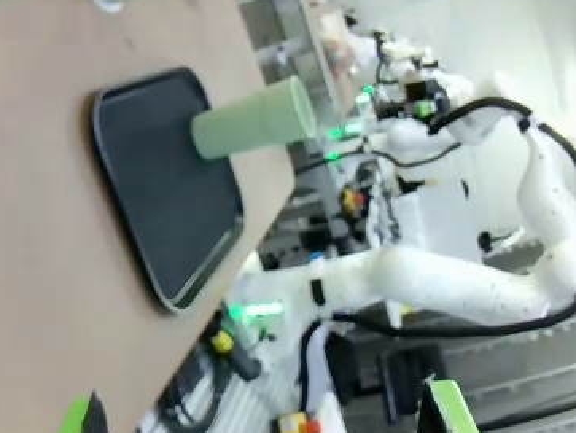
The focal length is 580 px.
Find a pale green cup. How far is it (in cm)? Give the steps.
Location: (272, 117)
Edge pixels: (194, 143), (311, 104)
Size in the image = √((311 - 194)² + (143 - 104)²) = 123 px
Physical size ≈ 17.3 cm
Distance from the camera = focal length × physical size / size in the image = 580 × 17.3 / 123 = 81.6 cm
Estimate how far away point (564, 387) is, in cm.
384.5
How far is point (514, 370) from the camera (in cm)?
406.7
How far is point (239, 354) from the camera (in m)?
1.04
